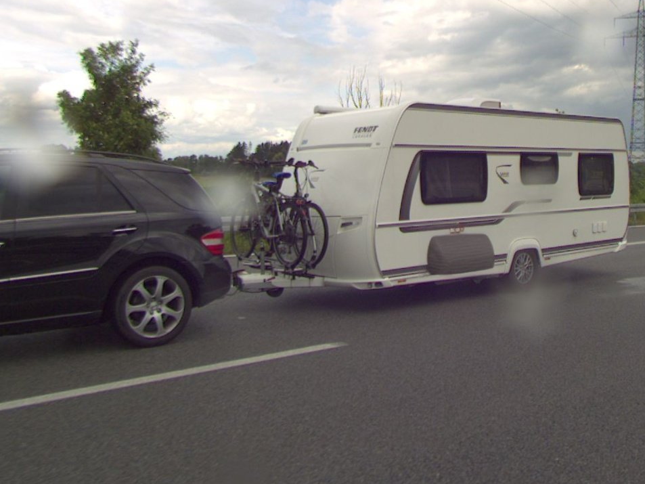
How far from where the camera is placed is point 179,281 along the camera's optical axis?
6.60 metres

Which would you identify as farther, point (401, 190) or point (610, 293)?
point (610, 293)

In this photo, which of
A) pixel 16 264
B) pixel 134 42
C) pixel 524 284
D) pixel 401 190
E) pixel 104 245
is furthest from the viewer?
pixel 134 42

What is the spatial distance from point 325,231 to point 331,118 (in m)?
2.44

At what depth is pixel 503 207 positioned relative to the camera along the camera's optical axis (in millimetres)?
8922

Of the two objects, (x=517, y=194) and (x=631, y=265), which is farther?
(x=631, y=265)

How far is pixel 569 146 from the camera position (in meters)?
9.67

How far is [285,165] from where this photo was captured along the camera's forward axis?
8.58 metres

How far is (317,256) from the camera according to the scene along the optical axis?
8559 millimetres

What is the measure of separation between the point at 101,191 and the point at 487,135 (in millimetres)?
4895

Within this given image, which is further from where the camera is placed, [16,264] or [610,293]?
[610,293]

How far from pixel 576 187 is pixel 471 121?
2.47 meters

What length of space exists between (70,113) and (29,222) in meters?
15.8

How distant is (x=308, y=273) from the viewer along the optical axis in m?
8.34

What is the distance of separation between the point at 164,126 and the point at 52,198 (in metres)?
15.0

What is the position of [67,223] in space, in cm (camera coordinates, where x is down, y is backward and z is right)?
(-17, -603, -216)

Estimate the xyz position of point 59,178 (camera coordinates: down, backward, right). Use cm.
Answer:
(-56, -623, -232)

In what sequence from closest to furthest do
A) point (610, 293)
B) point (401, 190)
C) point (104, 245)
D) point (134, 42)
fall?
point (104, 245), point (401, 190), point (610, 293), point (134, 42)

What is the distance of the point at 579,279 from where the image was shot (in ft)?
32.8

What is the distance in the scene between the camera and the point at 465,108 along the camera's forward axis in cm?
835

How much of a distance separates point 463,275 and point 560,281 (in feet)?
5.97

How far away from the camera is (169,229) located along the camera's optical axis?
649cm

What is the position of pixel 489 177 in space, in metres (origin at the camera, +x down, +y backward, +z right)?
(-0.83, -8.83, 2.26)
